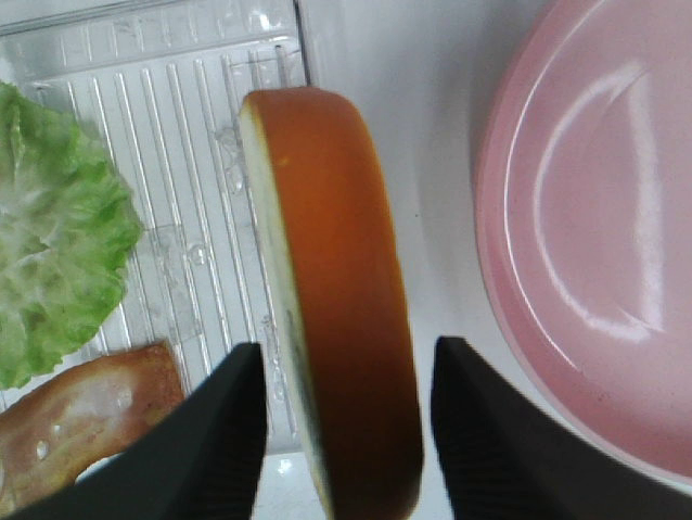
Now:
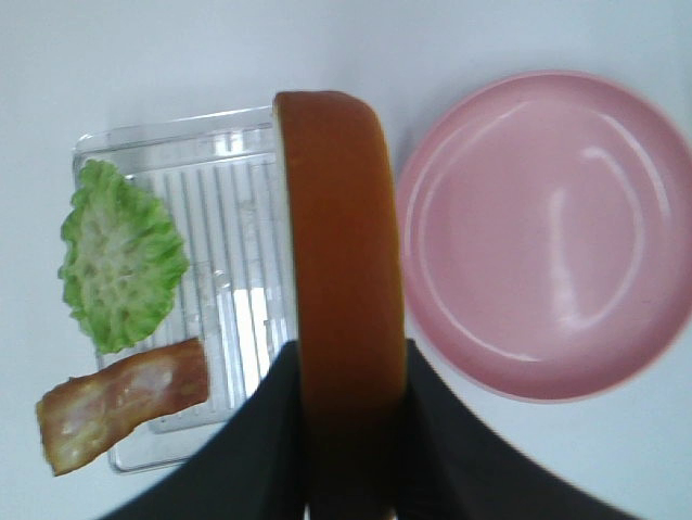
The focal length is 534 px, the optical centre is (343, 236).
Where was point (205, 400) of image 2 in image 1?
hidden
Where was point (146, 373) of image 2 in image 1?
[92, 393]
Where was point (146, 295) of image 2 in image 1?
[78, 280]
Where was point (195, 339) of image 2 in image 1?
[163, 343]
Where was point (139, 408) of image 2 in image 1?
[84, 445]
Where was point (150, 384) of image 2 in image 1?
[99, 408]
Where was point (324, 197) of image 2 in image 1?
moved
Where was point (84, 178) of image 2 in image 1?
out of view
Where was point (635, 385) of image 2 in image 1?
out of view
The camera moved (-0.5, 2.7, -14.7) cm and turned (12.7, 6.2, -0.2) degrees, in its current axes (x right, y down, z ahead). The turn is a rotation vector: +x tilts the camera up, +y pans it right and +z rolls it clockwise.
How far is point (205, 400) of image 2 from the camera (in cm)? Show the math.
Same point in image 1: hidden, so can't triangulate
Depth ~ 35.1 cm
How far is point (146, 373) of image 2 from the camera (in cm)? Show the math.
Same point in image 1: (92, 393)
Lens distortion: small
Without the rotation = (92, 393) rotated by (-12.7, -6.2, 0.2) degrees = (-14, 548)
Parallax in y = 548 - 373 = 175 px
Pixels from centre = 548 - 236 = 312 px
Depth = (focal length * move down - pixels from centre * move ahead) / parallax = (534 * 2.7 - 312 * (-14.7)) / 175 = (1441.8 - (-4586.4)) / 175 = 6028.2 / 175 = 34.4 cm
